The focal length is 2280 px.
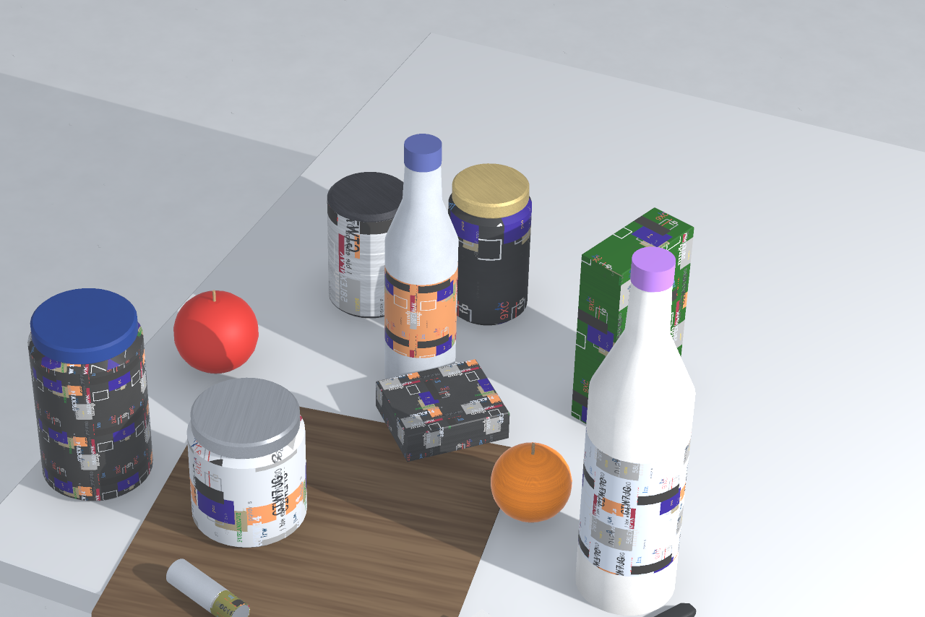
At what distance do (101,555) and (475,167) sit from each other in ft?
1.553

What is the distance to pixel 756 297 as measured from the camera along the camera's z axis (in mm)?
2034

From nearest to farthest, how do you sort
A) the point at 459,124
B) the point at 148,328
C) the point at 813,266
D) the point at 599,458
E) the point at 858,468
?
the point at 599,458 → the point at 858,468 → the point at 813,266 → the point at 459,124 → the point at 148,328

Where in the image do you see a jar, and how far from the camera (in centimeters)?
[247,462], 170.1 centimeters

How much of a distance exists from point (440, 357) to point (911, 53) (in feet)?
6.509

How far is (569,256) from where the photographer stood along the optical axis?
81.80 inches

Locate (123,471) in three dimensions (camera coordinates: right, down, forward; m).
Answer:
(-0.265, 0.127, 1.782)

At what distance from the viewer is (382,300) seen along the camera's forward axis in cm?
198.2

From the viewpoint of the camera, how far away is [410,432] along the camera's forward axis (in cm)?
182.7

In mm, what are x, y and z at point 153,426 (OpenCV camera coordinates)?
(-254, 97, 1872)

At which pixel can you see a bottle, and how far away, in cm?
[420, 268], 183.3 cm

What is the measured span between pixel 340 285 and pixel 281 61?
5.523 feet

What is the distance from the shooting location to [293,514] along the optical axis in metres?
1.751

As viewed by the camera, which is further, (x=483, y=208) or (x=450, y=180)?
(x=450, y=180)

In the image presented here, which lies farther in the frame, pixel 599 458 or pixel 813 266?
pixel 813 266

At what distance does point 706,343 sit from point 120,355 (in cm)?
53.4

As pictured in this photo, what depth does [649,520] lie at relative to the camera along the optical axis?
1.652m

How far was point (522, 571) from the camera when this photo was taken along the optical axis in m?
1.744

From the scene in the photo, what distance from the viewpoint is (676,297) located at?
185.8cm
